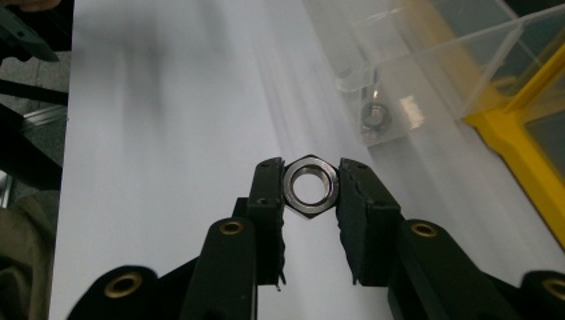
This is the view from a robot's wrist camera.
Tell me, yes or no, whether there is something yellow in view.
Yes, there is a yellow frame-like part on the right side.
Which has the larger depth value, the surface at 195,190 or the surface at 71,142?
The surface at 71,142
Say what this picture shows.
A black two-fingered gripper holds a metal hex nut above a white surface, with a clear plastic container nearby.
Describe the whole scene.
Two dark gripper fingers reach up from the bottom of the view and pinch a silvery hex nut over a white surface. At the upper right is a clear plastic container with a small metal piece in it, next to a yellow-edged object. Along the left, past the edge of the white surface, there are dark objects and part of the floor.
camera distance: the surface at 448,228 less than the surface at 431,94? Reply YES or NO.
NO
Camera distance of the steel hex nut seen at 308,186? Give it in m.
About 0.213 m
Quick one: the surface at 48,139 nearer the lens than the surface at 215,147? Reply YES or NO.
NO
